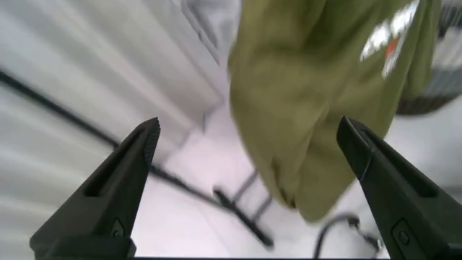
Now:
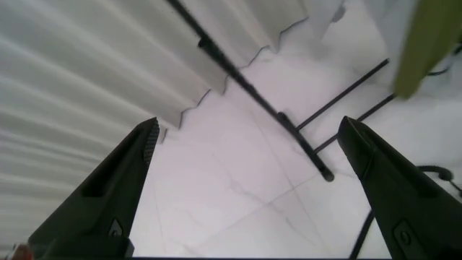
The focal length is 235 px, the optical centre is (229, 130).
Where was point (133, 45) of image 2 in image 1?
[53, 150]
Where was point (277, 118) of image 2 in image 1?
[206, 200]
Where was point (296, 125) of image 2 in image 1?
[231, 198]
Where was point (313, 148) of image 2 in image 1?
[250, 218]
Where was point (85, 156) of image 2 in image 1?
out of view
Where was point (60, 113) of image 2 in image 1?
out of view
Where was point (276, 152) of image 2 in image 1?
[218, 229]
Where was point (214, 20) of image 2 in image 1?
[139, 114]
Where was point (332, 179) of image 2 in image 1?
[273, 246]
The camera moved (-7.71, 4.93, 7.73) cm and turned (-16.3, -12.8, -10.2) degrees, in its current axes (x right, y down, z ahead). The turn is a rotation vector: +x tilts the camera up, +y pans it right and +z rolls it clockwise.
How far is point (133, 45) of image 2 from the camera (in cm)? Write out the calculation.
Match in image 1: (53, 150)
Lens distortion: small
Without the rotation = (53, 150) rotated by (16.3, 12.8, 10.2) degrees = (125, 60)
Parallax in y = 60 - 45 = 15 px
Pixels from centre = 60 - 130 = -70 px
Depth = (focal length · move down - pixels from centre · move ahead) / parallax = (235 · 4.93 - (-70) · 7.73) / 15 = (1158.55 - (-541.1)) / 15 = 1699.65 / 15 = 113.3 cm
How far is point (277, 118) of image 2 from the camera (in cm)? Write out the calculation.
Match in image 1: (206, 200)
Lens distortion: small
Without the rotation = (206, 200) rotated by (16.3, 12.8, 10.2) degrees = (253, 131)
Parallax in x = 253 - 277 = -24 px
Pixels from centre = 253 - 229 = 24 px
Depth = (focal length · move right - pixels from centre · move ahead) / parallax = (235 · (-7.71) - 24 · 7.73) / (-24) = (-1811.85 - 185.52) / (-24) = -1997.37 / (-24) = 83.2 cm
